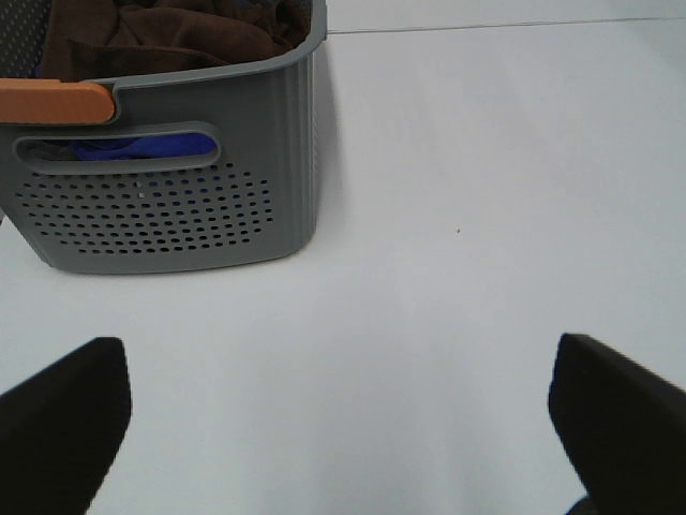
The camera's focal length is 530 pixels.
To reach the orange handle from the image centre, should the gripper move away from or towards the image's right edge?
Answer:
away from
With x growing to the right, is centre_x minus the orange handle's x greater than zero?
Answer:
yes
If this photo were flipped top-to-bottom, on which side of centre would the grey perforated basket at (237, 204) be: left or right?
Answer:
left
